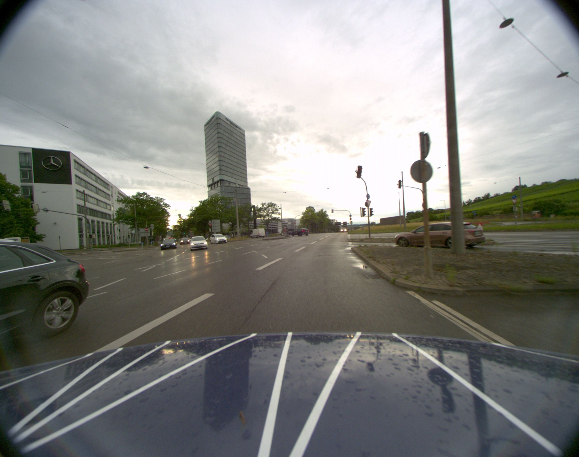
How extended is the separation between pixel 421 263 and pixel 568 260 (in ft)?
12.7

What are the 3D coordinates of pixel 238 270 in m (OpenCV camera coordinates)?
(-2.13, 1.65, 8.39)

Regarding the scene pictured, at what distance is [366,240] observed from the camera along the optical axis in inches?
731

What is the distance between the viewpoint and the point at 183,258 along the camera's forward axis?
14103mm

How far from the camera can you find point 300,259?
10.7m

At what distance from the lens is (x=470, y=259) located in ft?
23.9

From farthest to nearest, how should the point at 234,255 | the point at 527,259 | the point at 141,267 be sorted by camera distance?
the point at 234,255, the point at 141,267, the point at 527,259

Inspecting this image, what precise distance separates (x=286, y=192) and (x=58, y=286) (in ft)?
144

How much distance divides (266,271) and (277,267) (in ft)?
3.02

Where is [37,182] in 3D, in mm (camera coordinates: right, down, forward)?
(-53747, -10274, 43129)

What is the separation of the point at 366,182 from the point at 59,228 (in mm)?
63279

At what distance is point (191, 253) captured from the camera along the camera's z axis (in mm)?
18140

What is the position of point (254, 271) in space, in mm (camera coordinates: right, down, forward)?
(-1459, 1629, 8110)

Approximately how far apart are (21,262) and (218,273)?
17.4 ft

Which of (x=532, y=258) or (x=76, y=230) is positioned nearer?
(x=532, y=258)

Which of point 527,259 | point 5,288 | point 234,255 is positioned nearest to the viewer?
point 5,288

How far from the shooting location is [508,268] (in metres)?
5.75

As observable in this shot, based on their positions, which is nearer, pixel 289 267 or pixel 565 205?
pixel 289 267

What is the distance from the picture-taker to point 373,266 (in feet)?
24.6

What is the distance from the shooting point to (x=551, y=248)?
9330 mm

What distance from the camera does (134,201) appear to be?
54.4 m

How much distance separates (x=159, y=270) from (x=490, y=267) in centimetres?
1287
